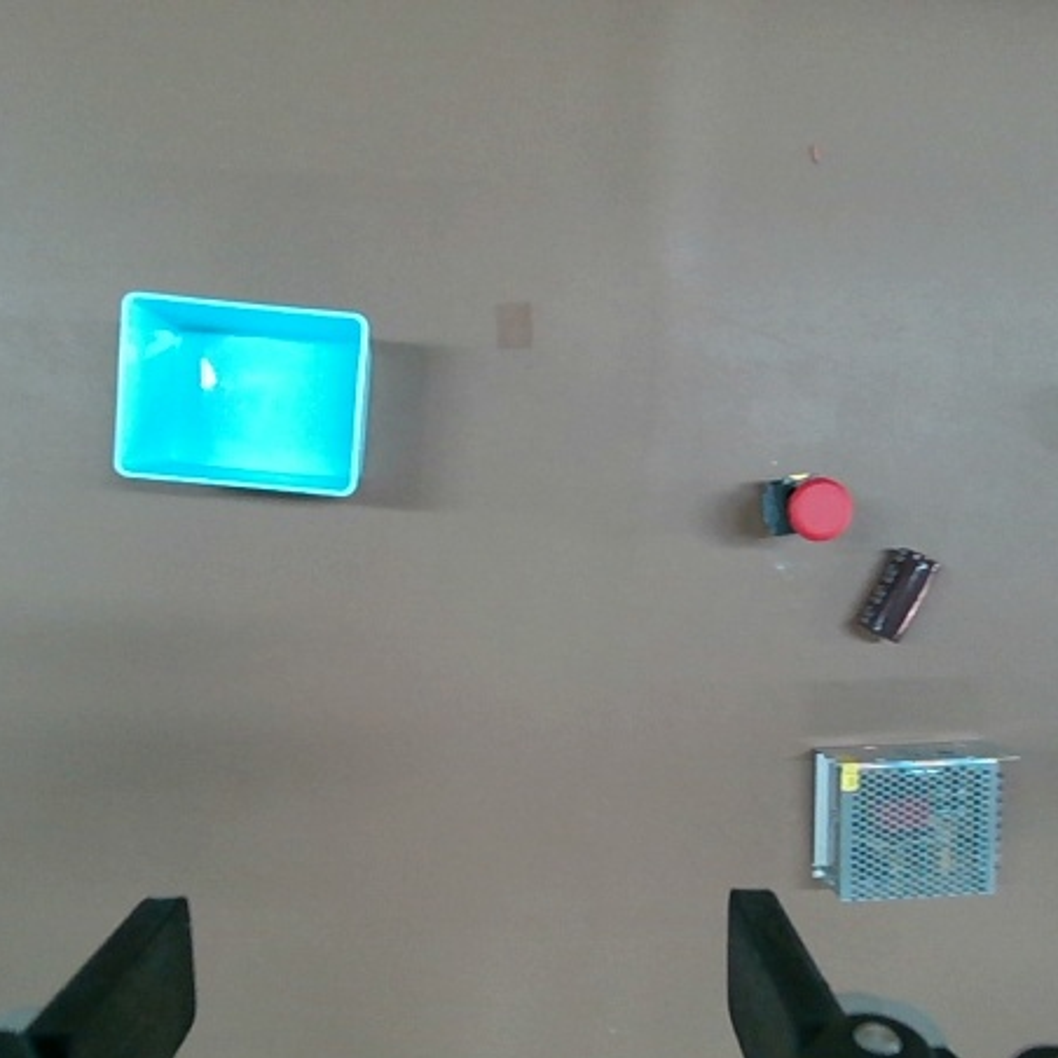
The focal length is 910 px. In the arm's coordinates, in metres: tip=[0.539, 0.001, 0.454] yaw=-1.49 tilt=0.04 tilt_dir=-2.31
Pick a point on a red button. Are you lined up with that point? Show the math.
Red button: at (820, 509)
Spot straight below the gripper: (490, 585)
Error right in the picture ≈ 0.201 m
Error up in the picture ≈ 0.052 m
Picture right, in the arm's axes = (cos(yaw), sin(yaw)) = (cos(-1.49), sin(-1.49)) = (0.081, -0.997)
Picture up, in the arm's axes = (-sin(yaw), cos(yaw)) = (0.997, 0.081)
Move = error right × picture right + error up × picture up = 0.201 × (0.081, -0.997) + 0.052 × (0.997, 0.081) = (0.068, -0.196) m
Goal = tip + move = (0.539, 0.001) + (0.068, -0.196) = (0.607, -0.195) m
Length of the move = √(0.068² + (-0.196)²) = 0.207 m
Lined up (within 0.02 m)? 0.207 ≥ 0.02, so no
